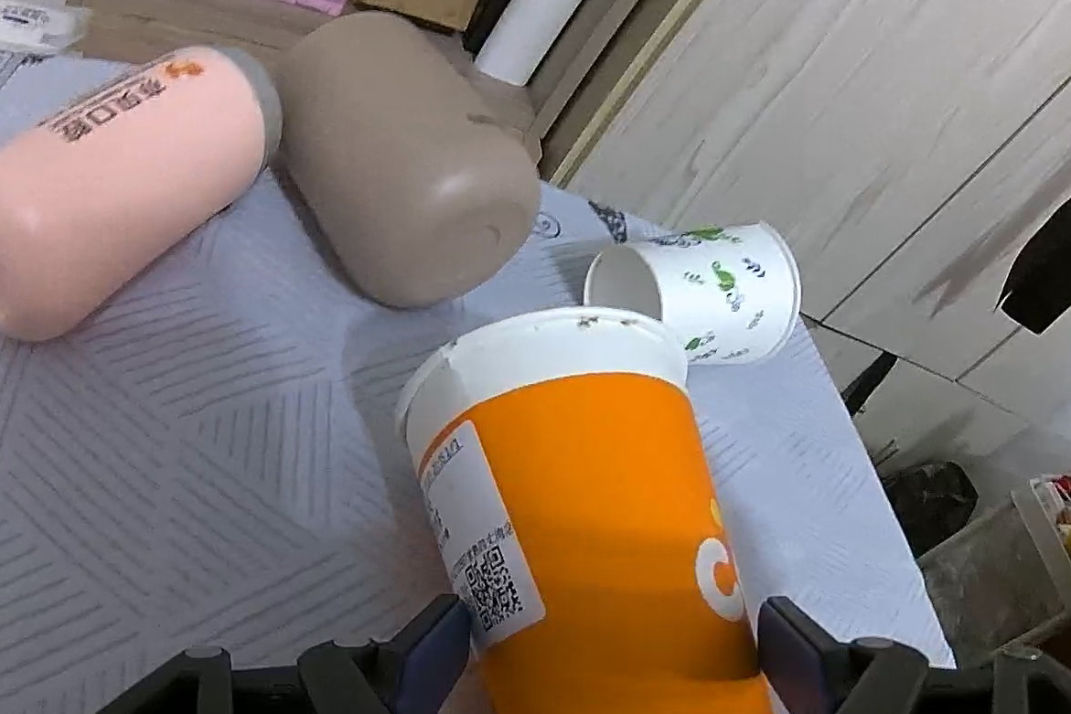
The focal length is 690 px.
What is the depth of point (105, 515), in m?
0.142
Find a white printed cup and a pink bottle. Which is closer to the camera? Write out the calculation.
White printed cup: at (723, 289), depth ~ 28.0 cm
Pink bottle: at (62, 214), depth ~ 12.4 cm
Depths: 12.4 < 28.0
Answer: pink bottle
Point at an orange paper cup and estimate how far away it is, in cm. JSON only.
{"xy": [551, 433], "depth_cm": 14.6}
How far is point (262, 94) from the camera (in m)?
0.184
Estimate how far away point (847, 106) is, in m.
0.554
